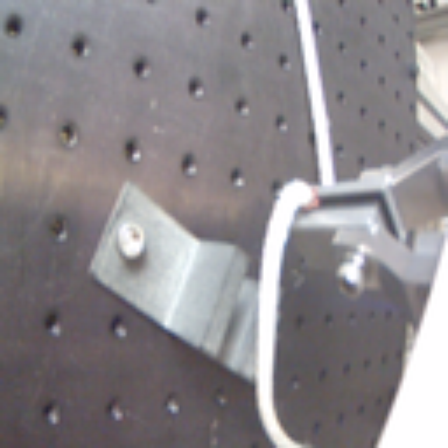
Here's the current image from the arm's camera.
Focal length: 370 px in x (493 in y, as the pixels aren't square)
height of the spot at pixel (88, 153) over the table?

0.0 inches

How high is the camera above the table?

4.9 inches

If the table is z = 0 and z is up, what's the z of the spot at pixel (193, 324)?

0.8 inches

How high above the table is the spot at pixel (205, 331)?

1.1 inches

